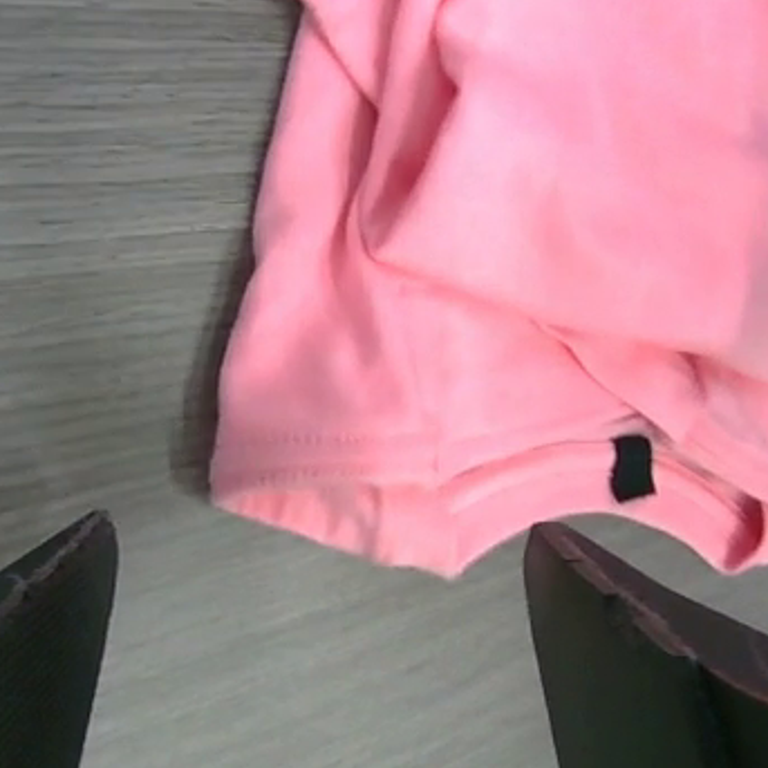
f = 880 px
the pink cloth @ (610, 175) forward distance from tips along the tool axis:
107mm.
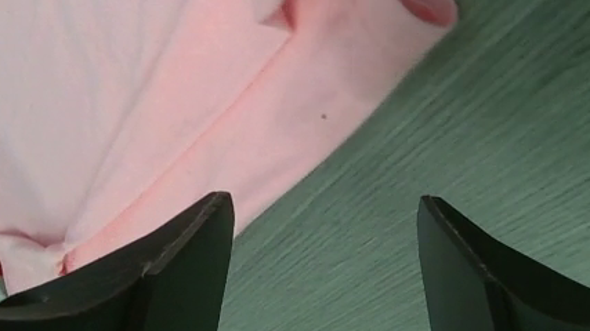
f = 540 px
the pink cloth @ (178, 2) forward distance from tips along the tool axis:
135mm.
